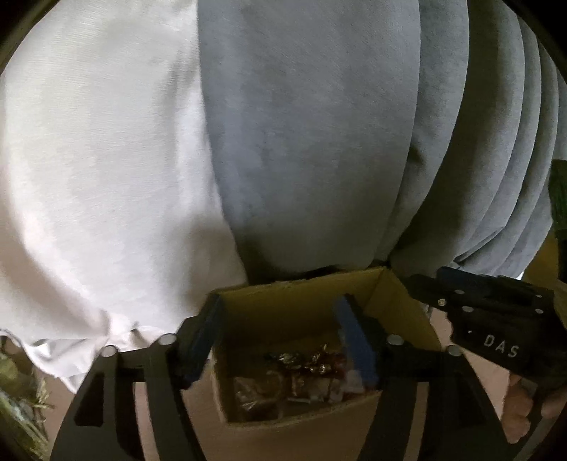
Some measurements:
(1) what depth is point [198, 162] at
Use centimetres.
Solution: 14.9 centimetres.
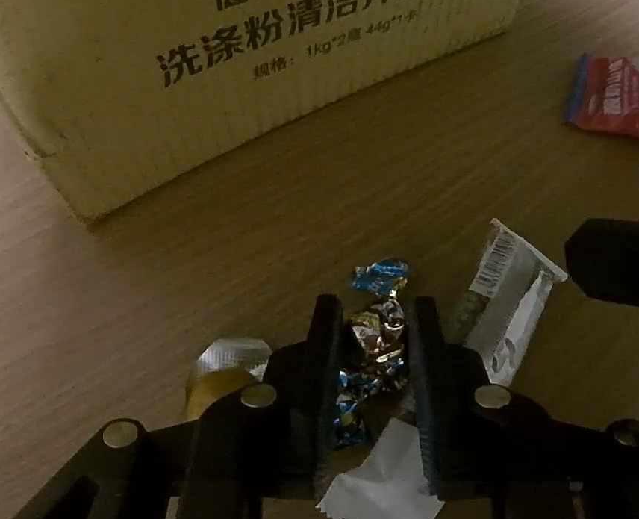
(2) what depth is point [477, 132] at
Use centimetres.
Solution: 17.6 centimetres.
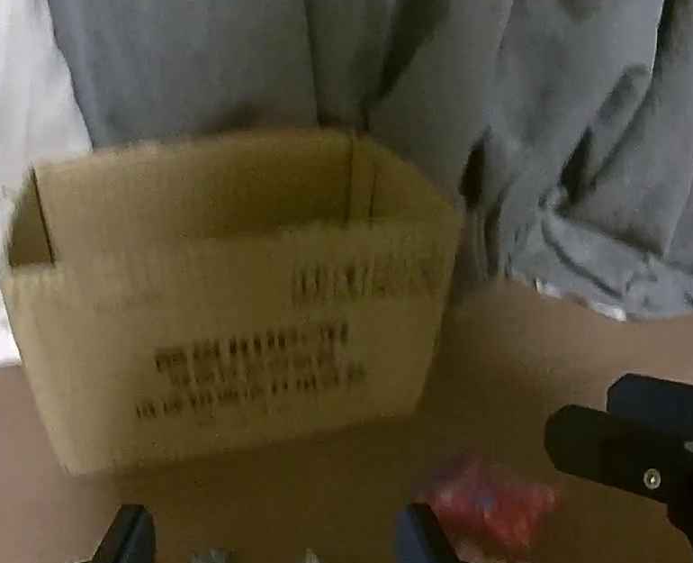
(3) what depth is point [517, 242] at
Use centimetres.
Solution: 51.5 centimetres.
